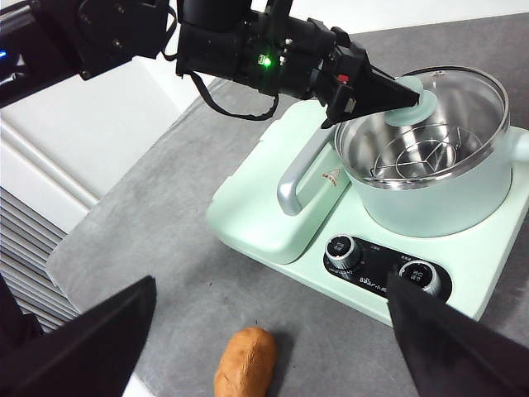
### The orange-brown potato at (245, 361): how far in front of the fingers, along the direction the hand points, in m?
Something like 0.202 metres.

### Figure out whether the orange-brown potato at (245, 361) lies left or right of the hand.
Should be left.

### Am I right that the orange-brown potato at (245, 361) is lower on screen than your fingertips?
Yes.

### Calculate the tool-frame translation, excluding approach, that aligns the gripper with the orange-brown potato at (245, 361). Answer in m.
To center the orange-brown potato at (245, 361) on the tool axis, the gripper moves 0.027 metres left and 0.232 metres down.

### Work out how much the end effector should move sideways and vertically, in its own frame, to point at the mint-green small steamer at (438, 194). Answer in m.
It's 0.145 metres right and 0.043 metres down in the gripper's frame.

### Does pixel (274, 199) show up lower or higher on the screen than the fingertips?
In the picture, pixel (274, 199) appears higher than the fingertips.

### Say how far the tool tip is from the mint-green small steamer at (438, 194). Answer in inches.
Looks like 9.8 inches.

